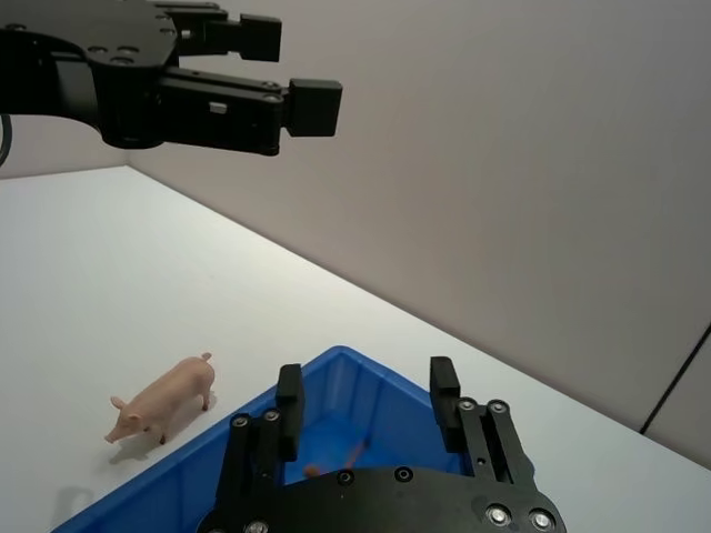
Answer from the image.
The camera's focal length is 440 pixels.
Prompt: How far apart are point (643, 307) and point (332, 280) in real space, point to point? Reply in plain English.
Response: Best guess: 36.6cm.

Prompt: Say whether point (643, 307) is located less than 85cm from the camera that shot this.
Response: yes

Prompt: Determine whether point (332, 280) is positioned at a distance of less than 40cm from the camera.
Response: no

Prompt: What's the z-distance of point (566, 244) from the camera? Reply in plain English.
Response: I'd say 44.5cm.

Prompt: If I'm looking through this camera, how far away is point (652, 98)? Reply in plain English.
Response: Approximately 37.0cm.

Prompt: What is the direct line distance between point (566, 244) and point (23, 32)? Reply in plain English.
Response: approx 45.0cm

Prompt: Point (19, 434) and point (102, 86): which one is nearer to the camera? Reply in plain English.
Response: The closer one is point (102, 86).

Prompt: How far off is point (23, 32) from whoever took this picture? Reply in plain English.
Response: 11.9cm from the camera.

